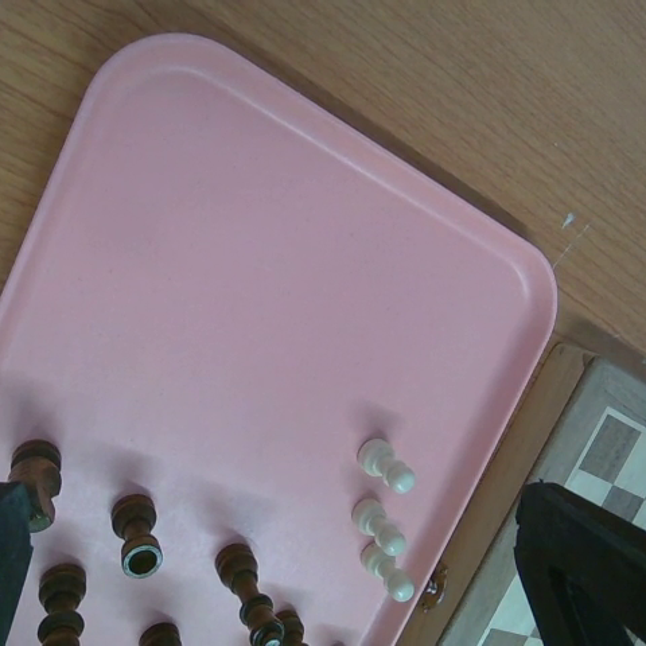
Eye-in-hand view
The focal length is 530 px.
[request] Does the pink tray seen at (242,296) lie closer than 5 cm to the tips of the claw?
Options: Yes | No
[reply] No
